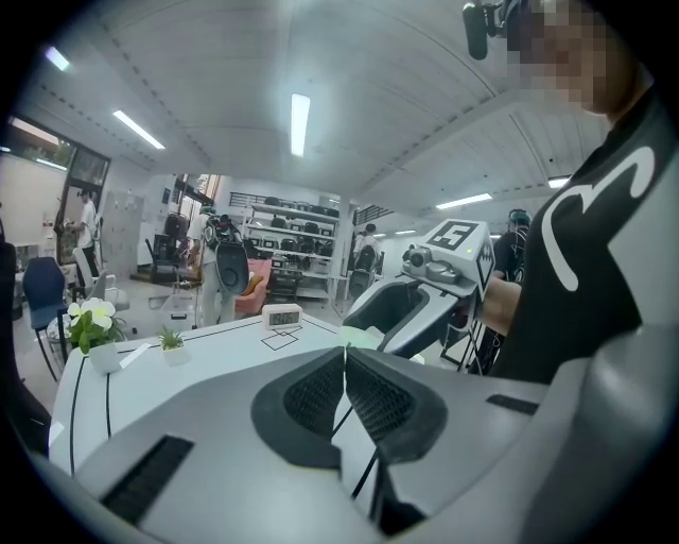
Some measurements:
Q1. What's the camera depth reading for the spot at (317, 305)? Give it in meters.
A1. about 3.3 metres

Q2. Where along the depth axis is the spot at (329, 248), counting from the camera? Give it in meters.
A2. about 3.7 metres

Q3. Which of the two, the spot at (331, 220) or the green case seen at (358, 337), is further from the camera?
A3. the spot at (331, 220)

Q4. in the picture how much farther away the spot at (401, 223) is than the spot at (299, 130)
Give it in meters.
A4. about 3.3 metres

